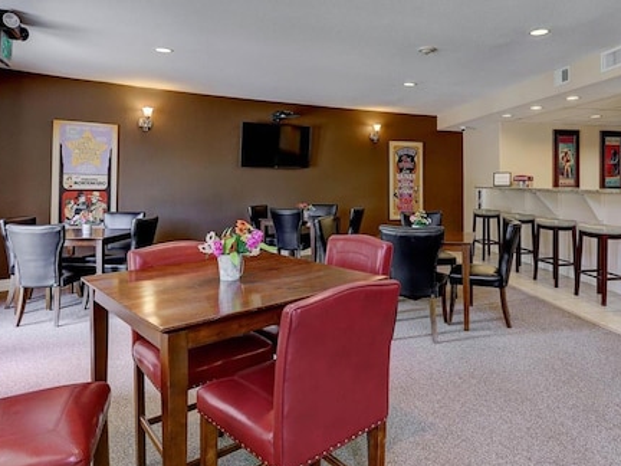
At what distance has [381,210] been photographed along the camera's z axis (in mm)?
7684

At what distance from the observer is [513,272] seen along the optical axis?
5.81 meters

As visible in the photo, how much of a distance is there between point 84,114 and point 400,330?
4670 millimetres

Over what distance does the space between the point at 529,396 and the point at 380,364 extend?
1457mm

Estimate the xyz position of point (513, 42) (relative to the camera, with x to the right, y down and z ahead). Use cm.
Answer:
(179, -168, 365)

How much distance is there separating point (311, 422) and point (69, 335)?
311 cm

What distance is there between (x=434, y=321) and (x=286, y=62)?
2.98 m

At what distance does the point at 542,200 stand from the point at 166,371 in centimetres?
584

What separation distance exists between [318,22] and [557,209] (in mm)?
4177

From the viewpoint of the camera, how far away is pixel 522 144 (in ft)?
23.0

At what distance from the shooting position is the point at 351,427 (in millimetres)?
1540

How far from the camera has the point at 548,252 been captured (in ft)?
19.4

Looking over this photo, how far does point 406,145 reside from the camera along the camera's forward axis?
768 cm

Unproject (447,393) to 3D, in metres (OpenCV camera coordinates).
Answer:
(0.81, 0.93, 2.62)

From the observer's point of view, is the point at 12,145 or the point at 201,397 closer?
the point at 201,397

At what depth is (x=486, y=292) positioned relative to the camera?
4.79 meters

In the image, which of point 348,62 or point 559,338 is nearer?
point 559,338

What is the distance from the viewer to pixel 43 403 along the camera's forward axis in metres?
1.60

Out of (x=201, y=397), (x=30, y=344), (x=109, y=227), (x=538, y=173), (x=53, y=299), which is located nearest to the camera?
(x=201, y=397)

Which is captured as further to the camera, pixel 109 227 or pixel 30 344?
pixel 109 227

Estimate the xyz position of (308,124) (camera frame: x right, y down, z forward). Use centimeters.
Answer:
(-1, -174, 710)

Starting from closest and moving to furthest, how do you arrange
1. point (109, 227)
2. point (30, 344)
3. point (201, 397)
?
point (201, 397) → point (30, 344) → point (109, 227)

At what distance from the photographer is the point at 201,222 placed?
6.64 m
